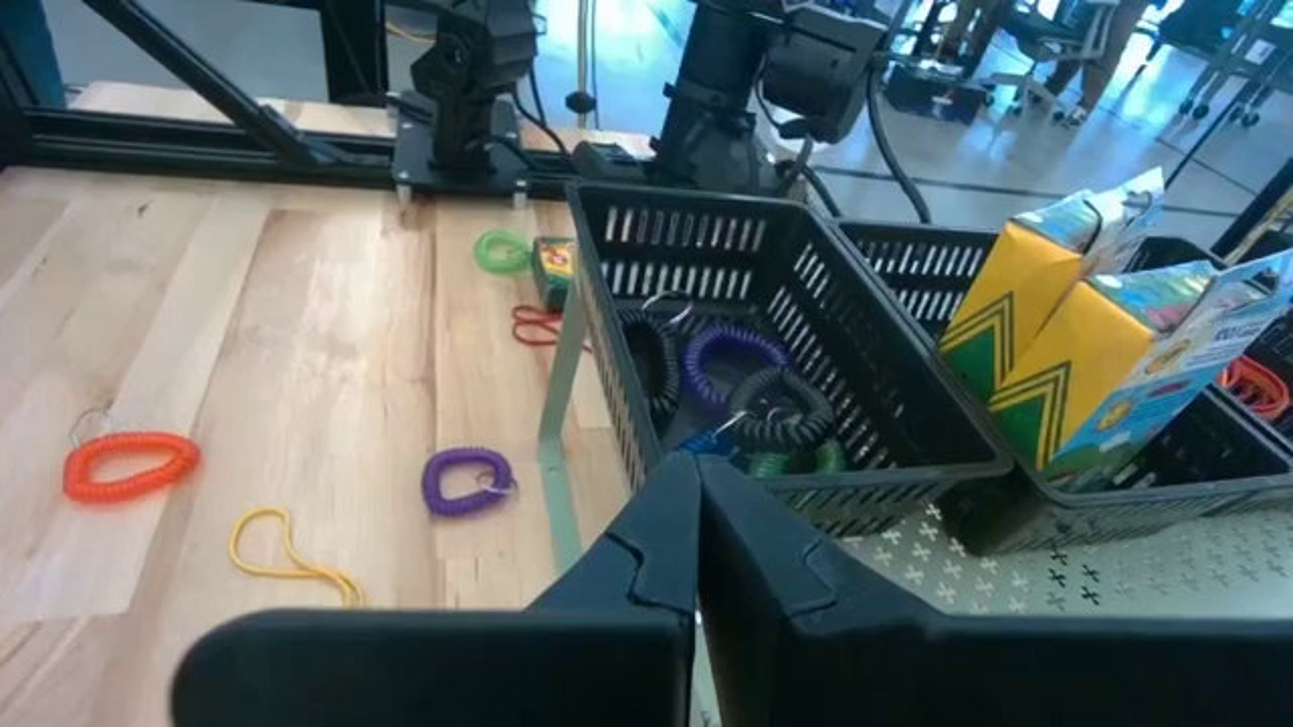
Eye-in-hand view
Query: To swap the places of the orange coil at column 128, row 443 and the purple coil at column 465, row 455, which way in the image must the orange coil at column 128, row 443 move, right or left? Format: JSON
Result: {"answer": "right"}
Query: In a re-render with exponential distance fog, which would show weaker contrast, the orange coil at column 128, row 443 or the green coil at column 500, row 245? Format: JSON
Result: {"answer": "the green coil"}
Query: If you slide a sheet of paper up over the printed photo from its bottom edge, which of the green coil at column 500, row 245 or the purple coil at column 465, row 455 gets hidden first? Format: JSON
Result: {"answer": "the purple coil"}
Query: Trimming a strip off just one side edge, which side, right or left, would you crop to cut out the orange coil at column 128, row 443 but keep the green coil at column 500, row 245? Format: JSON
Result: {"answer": "left"}
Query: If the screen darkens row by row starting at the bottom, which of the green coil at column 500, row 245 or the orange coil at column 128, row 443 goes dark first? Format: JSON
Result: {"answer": "the orange coil"}
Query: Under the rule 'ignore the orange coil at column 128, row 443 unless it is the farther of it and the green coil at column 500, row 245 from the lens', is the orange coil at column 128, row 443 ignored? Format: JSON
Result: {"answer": "yes"}
